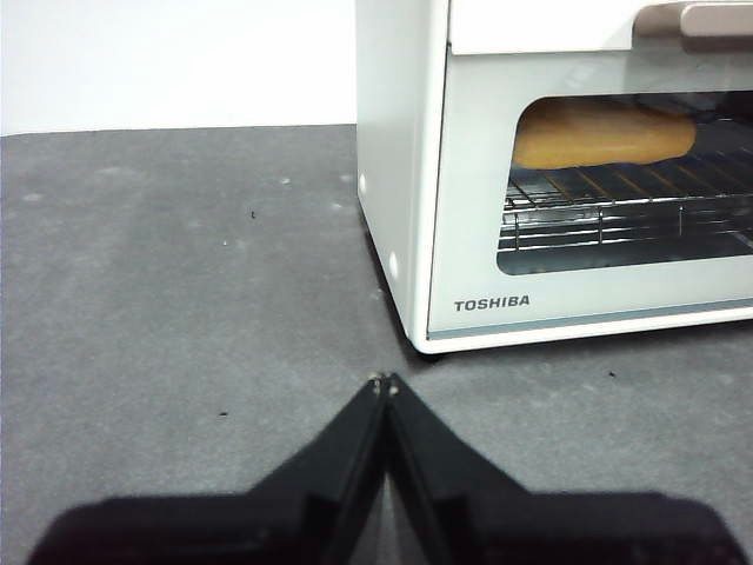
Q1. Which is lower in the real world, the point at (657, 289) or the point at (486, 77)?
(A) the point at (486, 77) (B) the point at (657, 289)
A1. B

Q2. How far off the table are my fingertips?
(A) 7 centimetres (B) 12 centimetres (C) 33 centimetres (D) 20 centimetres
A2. B

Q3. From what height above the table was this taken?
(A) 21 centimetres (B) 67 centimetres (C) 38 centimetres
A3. A

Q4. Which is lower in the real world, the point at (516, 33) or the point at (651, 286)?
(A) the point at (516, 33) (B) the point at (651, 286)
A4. B

